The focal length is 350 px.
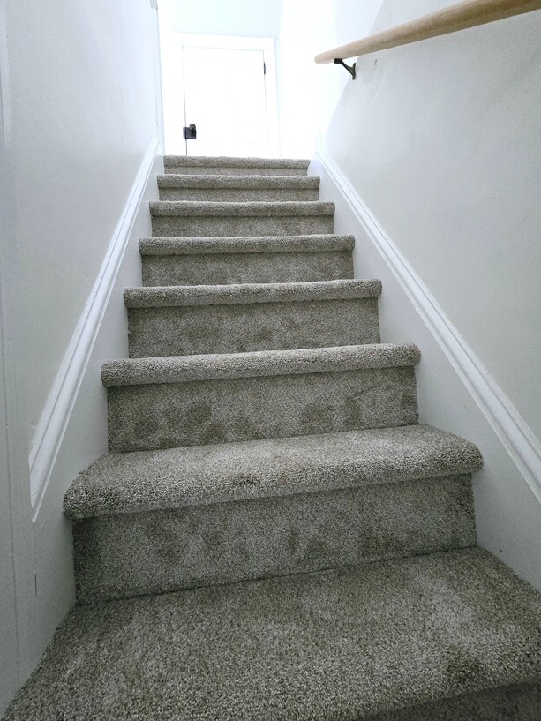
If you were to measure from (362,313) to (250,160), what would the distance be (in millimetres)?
1422

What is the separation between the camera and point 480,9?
0.64 metres

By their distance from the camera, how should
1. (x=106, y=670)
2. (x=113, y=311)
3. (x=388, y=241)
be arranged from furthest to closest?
1. (x=388, y=241)
2. (x=113, y=311)
3. (x=106, y=670)

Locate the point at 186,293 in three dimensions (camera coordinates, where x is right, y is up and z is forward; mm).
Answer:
(-263, 210, 1076)

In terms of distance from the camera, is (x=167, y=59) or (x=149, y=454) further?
(x=167, y=59)

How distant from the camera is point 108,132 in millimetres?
1079

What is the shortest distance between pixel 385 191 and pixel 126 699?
138 cm

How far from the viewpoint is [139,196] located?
136 centimetres

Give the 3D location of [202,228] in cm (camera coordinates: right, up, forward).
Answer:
(-30, 58, 151)

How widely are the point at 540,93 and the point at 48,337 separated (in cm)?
99

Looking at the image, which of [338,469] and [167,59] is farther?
[167,59]

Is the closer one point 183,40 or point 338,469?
point 338,469

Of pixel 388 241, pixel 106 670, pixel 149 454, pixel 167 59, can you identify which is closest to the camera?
pixel 106 670

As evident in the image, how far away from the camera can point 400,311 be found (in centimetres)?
106

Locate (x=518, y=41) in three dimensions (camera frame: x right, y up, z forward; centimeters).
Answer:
(47, 60, 65)

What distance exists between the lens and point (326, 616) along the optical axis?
571mm

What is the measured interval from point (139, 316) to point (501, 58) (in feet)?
3.50

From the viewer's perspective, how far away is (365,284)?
1.18m

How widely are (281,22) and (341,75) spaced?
2.75 m

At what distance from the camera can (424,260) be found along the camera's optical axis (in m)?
0.98

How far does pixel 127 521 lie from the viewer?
0.65 meters

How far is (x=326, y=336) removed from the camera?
1.15m

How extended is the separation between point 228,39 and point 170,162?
2848mm
